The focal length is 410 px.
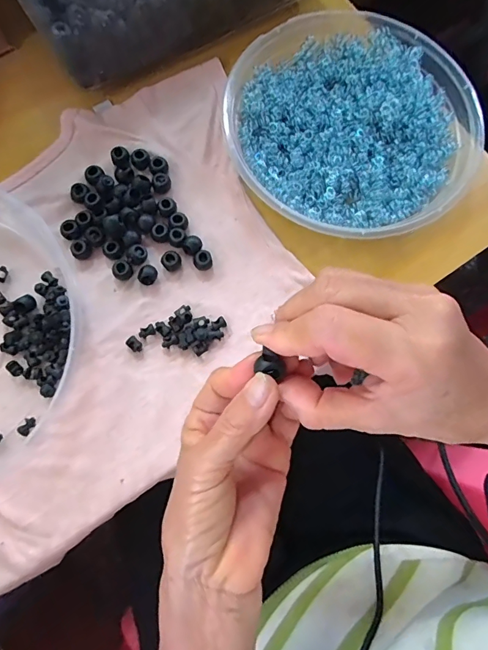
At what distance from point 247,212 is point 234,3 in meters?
0.182

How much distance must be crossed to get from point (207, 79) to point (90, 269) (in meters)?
0.199

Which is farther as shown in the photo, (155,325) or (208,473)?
(155,325)

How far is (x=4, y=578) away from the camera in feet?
0.913

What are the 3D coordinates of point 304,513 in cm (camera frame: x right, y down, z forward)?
(6.0, 18.7, 41.9)

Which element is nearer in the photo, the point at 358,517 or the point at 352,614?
the point at 352,614

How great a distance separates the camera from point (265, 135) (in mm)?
332

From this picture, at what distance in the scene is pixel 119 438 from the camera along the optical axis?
0.300 meters

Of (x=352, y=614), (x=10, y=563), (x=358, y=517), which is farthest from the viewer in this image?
(x=358, y=517)

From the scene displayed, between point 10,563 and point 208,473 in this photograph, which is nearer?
point 208,473

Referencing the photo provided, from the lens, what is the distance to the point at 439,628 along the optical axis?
0.266 metres

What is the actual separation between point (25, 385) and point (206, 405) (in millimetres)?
150

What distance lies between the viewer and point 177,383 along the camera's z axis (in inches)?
12.14

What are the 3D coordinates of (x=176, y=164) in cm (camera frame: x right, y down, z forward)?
(-5.7, -13.5, 34.4)

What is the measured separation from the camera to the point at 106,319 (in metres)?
0.316

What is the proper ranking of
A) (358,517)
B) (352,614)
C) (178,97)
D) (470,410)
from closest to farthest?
(470,410) < (352,614) < (178,97) < (358,517)

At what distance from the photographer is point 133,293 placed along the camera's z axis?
321 mm

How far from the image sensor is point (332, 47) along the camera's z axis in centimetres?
35.3

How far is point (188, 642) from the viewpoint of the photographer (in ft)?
0.705

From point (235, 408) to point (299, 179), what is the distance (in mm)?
204

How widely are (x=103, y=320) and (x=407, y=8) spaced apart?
121.8 centimetres

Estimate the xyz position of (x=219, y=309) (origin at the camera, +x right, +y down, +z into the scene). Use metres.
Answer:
(-0.019, -0.012, 0.321)

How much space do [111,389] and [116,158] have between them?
7.37 inches
